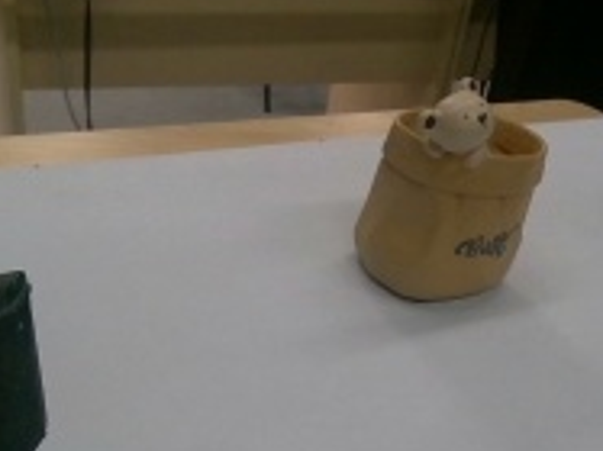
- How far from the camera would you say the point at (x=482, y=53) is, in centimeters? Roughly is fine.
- I'd estimate 199 cm.
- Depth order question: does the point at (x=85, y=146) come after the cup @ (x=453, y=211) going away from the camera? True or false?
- true
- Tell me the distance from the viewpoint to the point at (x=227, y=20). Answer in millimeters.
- About 1706 mm from the camera.
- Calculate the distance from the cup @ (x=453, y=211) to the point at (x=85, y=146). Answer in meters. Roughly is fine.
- Roughly 0.29 m.
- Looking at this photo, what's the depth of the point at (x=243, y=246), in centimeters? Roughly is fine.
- Roughly 37 cm.
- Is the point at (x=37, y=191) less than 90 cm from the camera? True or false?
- true
